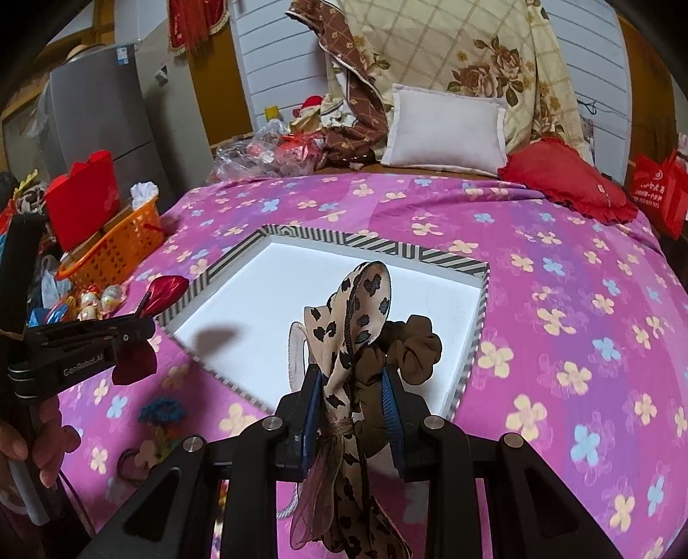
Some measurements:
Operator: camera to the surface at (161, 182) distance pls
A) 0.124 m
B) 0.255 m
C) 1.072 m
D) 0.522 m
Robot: C
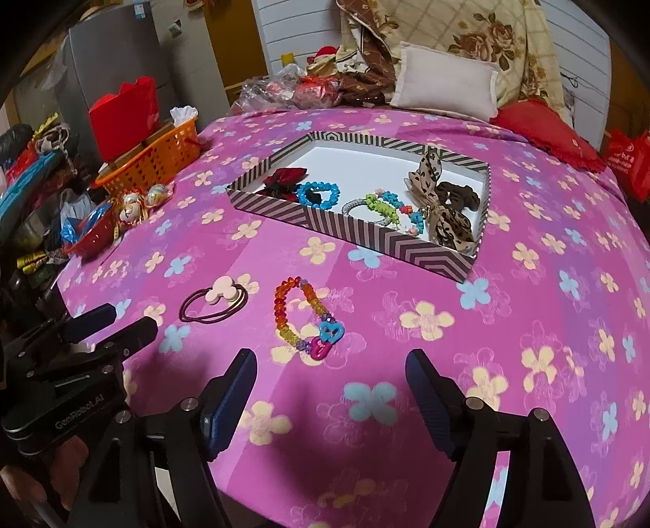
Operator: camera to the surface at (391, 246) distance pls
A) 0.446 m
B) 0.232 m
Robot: B
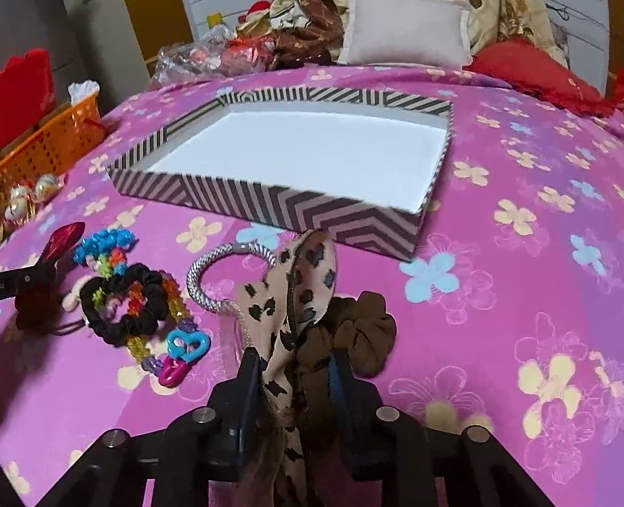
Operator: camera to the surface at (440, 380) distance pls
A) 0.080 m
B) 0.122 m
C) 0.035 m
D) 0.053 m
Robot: B
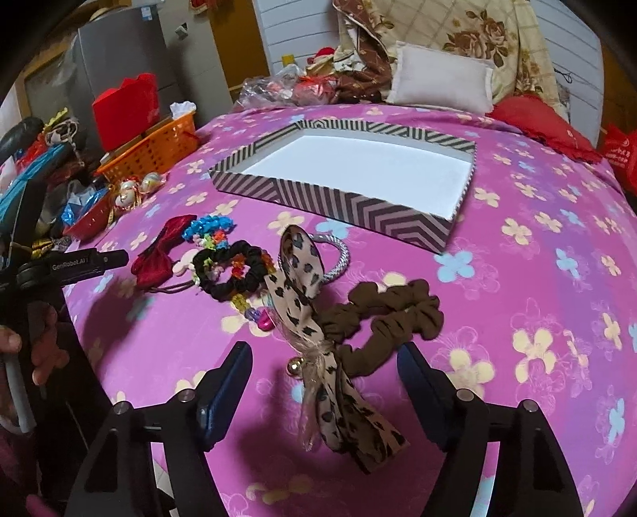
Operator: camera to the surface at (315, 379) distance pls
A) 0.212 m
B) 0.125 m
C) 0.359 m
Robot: B
